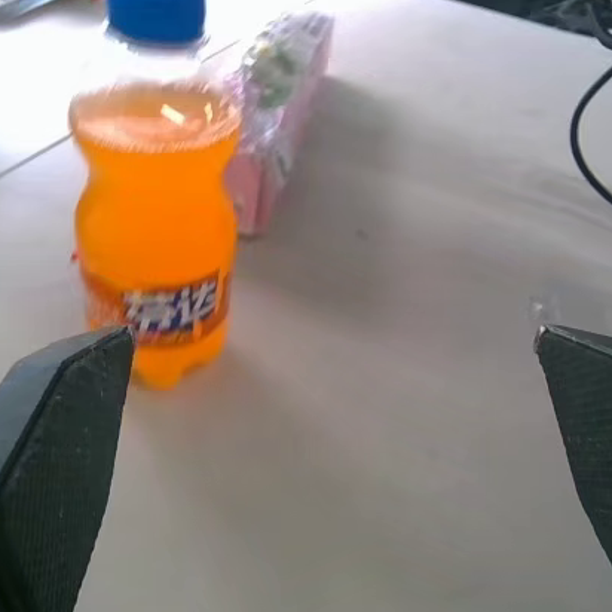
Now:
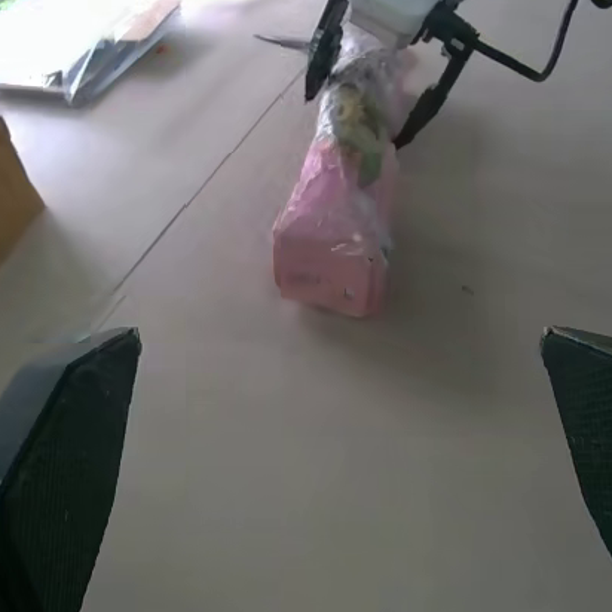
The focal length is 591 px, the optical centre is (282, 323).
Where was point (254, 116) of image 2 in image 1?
hidden
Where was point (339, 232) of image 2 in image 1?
hidden
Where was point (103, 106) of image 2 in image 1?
[21, 28]
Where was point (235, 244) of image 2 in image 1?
hidden
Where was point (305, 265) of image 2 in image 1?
hidden
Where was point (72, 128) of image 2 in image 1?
out of view
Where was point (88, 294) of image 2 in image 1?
out of view
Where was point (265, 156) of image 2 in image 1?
hidden
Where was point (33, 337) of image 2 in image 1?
out of view
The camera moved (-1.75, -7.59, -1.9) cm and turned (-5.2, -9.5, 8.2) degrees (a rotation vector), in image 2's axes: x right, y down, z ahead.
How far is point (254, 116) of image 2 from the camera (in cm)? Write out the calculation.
Same point in image 1: hidden, so can't triangulate
Depth by eye: about 50.7 cm
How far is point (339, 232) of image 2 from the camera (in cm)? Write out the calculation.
Same point in image 1: hidden, so can't triangulate
Depth by eye: about 32.3 cm
